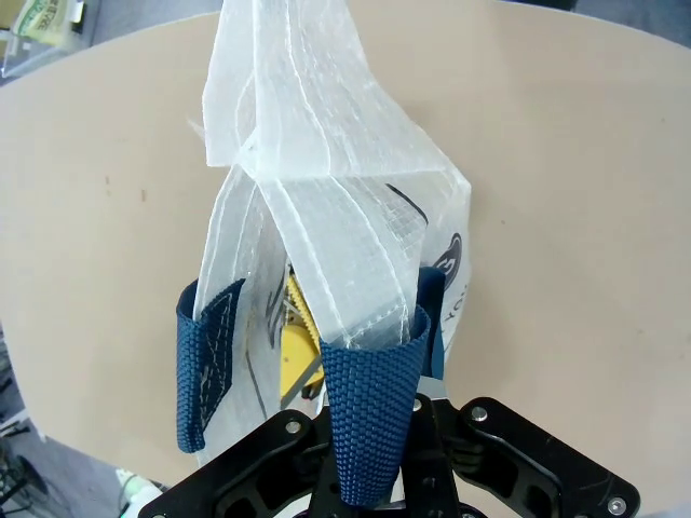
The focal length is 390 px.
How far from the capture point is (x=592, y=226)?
318mm

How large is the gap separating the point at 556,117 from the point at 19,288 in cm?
70.3

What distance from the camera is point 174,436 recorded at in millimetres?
438

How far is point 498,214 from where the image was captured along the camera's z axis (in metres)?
0.330

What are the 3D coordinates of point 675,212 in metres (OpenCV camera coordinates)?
(0.341, -0.057, 0.299)

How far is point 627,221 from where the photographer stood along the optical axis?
311 millimetres

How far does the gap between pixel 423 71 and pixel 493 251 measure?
0.174 metres

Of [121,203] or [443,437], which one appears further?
[121,203]

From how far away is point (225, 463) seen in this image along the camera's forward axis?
8.5cm

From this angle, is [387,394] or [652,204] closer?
[387,394]

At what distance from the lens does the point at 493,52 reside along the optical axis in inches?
11.71

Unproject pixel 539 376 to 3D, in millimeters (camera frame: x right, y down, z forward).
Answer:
(198, 112, 357)

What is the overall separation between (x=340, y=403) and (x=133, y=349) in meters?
0.430

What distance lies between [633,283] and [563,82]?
8.27 inches

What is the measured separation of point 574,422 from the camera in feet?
1.192

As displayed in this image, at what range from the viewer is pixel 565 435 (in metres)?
0.368

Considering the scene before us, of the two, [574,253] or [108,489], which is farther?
[108,489]
